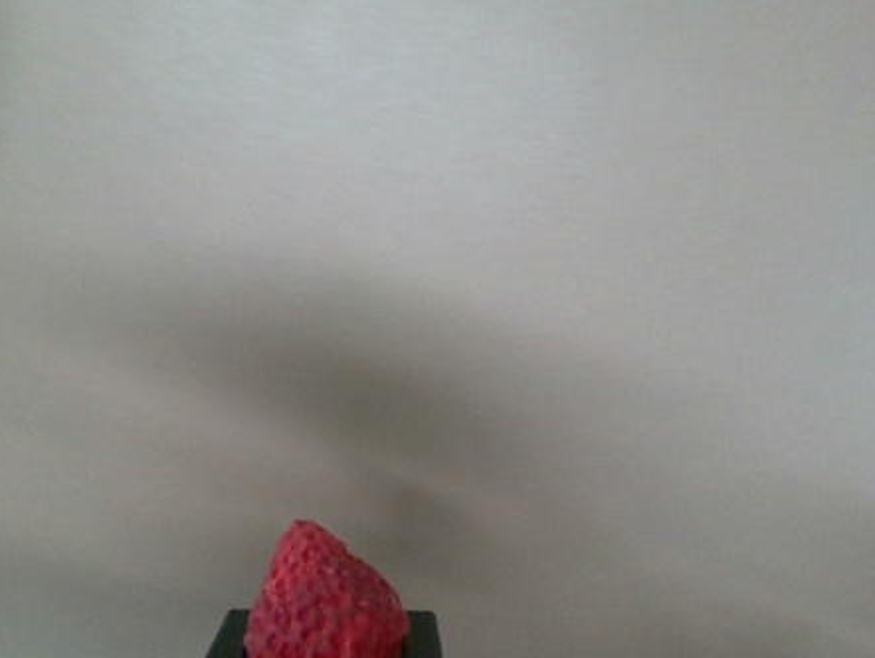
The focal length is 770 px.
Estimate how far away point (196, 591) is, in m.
0.28
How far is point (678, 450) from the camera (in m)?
0.28
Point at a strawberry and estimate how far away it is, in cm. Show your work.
Position in the image: (325, 637)
Edges: (249, 628), (407, 640)
Apparent span = sqrt((407 - 249)**2 + (640 - 628)**2) = 158 px
True span ~ 2.9 cm
Distance = focal length * true span / apparent span = 770 * 2.9 / 158 = 14.1 cm
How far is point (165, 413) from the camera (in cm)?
26.9
